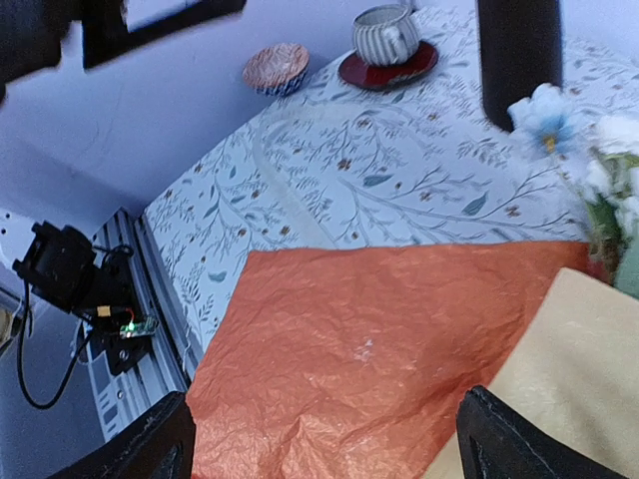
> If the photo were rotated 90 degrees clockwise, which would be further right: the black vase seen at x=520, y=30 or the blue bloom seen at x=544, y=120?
the black vase
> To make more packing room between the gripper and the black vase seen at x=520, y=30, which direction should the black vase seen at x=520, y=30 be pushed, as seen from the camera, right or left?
right
